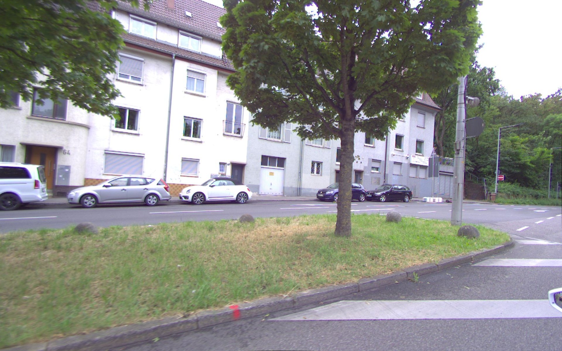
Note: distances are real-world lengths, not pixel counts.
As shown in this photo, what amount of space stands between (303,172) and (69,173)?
51.4 ft

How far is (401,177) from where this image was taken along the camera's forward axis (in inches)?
1178

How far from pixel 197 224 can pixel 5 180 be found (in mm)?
10051

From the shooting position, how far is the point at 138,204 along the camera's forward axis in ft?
45.7

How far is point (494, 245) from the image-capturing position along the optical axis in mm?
6633

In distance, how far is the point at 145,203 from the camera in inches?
560

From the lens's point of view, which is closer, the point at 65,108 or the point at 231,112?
the point at 65,108

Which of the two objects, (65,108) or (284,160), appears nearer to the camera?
(65,108)

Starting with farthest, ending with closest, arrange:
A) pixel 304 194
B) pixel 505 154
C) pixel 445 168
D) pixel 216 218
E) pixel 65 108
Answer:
pixel 505 154, pixel 445 168, pixel 304 194, pixel 65 108, pixel 216 218

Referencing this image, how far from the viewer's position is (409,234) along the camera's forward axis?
703cm

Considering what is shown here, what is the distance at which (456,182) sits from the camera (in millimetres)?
9016

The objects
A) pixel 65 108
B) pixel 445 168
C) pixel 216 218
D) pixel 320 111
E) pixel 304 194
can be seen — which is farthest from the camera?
pixel 445 168

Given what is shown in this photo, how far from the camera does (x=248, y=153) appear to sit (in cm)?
2182

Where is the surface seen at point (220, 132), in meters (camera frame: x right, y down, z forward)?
(-4.46, -3.11, 20.69)

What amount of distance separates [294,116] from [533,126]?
59.3 metres

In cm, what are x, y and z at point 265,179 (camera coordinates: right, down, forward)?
(-140, 11, 2290)

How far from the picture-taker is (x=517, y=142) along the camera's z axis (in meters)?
38.0

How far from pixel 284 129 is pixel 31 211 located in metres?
16.7

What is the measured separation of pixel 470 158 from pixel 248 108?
47.5 metres

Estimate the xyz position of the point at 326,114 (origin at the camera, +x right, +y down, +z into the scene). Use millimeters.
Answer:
(1157, -1612, 7649)

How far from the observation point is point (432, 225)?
8.57 metres

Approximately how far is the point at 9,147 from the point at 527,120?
67.7 metres

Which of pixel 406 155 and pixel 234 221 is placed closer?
pixel 234 221
